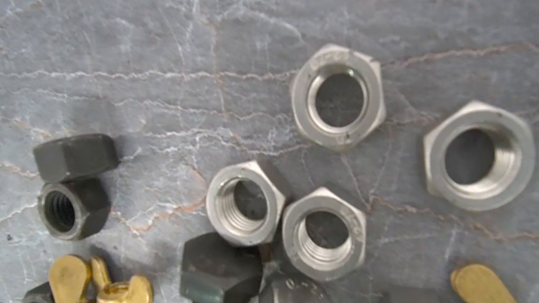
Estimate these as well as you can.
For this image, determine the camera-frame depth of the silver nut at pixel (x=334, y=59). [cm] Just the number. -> 7.7
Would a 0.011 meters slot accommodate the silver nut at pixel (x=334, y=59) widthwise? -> no
